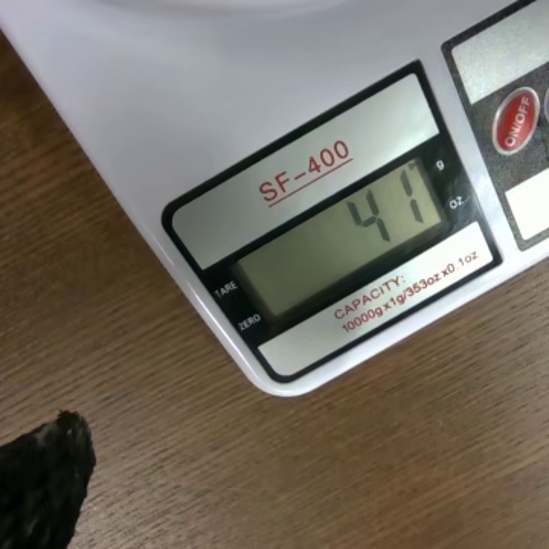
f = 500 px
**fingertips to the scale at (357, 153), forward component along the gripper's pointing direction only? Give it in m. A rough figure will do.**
0.04

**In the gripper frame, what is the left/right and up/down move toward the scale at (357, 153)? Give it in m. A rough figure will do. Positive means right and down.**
0.01, -0.05

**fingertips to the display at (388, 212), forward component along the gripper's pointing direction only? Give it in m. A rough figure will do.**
0.04

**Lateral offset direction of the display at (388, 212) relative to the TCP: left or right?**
right

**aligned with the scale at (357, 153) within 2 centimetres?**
no

